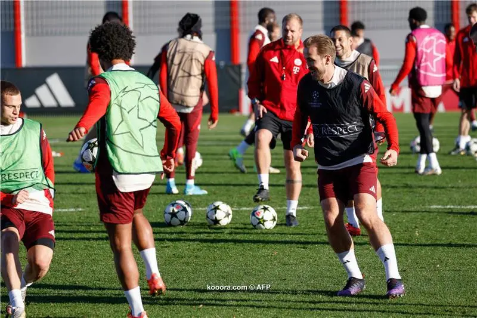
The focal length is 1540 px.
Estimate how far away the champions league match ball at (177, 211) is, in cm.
1579.7
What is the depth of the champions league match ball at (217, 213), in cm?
1578.1
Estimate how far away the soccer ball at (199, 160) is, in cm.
2609.4
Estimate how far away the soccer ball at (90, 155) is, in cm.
1498.4
